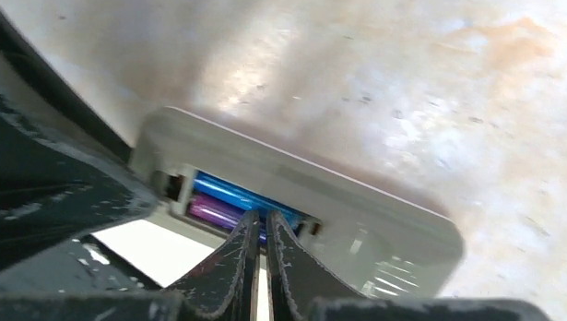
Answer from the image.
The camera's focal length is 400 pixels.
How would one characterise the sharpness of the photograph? The photograph is rather soft and blurry.
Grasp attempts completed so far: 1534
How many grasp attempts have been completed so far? 1534 grasp attempts.
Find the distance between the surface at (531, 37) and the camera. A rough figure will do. 0.14 m
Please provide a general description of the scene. A pale, rounded device with an open compartment lies on a mottled, light-coloured surface. Two cylindrical objects that look like batteries sit side by side in the compartment. Dark gripper parts extend into view from the left and lower edges.
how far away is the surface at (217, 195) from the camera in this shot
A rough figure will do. 0.15 m
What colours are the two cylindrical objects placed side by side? Blue and purple.
